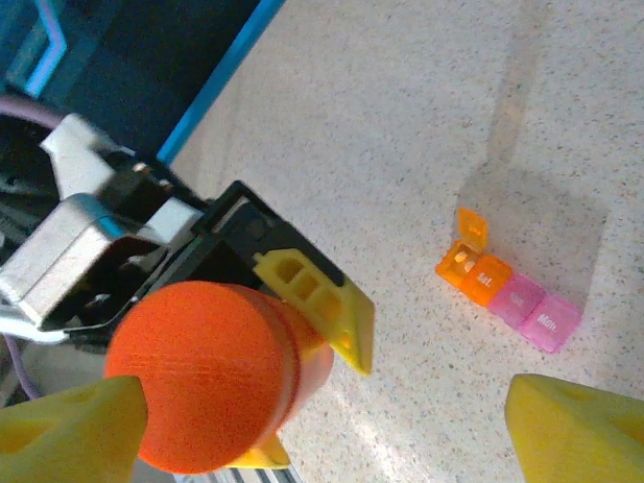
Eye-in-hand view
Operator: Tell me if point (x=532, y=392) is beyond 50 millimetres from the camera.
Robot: Yep.
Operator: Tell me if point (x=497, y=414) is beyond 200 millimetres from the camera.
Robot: Yep.
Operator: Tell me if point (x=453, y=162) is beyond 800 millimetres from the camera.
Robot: Nope.
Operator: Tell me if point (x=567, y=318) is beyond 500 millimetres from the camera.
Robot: Nope.
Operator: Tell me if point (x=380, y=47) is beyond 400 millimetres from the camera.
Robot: Yep.
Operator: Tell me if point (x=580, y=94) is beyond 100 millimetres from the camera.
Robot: Yep.
